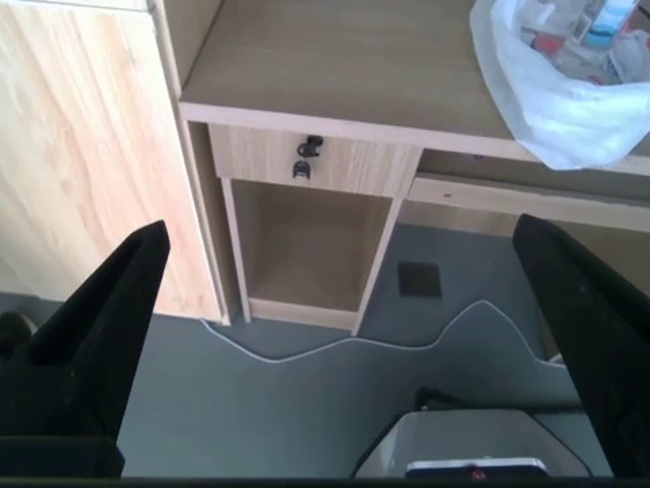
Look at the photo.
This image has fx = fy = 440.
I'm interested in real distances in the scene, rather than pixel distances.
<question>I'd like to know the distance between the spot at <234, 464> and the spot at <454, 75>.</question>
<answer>Approximately 876 mm</answer>
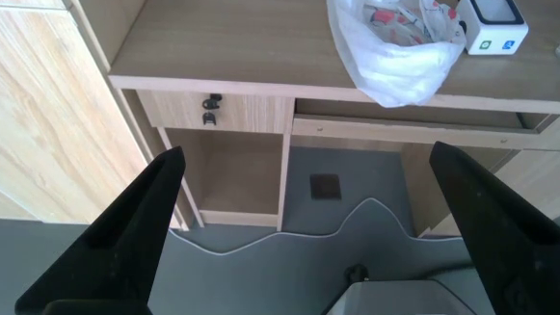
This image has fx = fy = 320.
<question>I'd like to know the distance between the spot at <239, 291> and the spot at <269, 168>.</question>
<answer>Approximately 428 mm</answer>
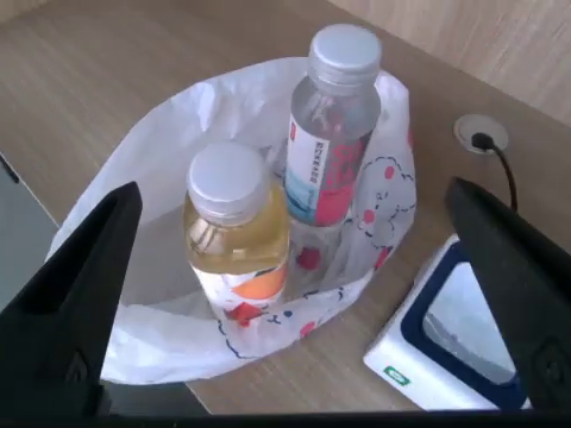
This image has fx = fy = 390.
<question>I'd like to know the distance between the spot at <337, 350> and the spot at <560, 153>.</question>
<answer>Approximately 358 mm</answer>
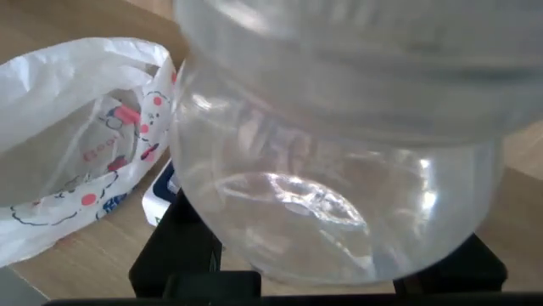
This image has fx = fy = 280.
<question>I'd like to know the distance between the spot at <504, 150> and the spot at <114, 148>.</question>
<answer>Approximately 591 mm</answer>
